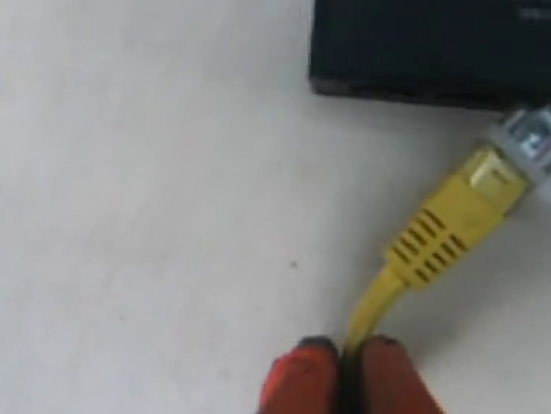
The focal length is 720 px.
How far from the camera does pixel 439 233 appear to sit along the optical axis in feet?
0.386

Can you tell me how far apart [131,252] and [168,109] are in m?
0.027

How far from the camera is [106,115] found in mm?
137

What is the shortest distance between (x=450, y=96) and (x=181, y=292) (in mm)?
61

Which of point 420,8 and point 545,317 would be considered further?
point 545,317

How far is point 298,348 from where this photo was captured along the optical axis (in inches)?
4.52

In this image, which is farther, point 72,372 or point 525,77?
point 72,372

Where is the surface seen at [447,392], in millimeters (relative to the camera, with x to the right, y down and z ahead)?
(32, 35, 134)

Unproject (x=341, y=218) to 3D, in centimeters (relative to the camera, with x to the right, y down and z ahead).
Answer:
(1.2, 0.2, 13.5)

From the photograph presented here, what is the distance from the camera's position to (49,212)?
0.139 m

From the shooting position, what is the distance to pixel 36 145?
0.455 feet

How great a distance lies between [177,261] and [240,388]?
2.6 centimetres

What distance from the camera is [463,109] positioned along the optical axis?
0.435ft

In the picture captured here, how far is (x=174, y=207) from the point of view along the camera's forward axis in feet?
0.450

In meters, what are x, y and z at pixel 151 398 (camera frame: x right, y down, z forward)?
(-0.023, 0.036, 0.139)

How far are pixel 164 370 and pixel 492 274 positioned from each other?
2.51 inches

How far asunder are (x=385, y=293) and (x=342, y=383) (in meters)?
0.026

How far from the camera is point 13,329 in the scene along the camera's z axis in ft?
0.460

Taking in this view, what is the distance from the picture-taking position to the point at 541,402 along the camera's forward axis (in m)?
0.133

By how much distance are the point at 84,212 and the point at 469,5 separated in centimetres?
7.8

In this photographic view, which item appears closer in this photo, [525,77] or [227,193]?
[525,77]
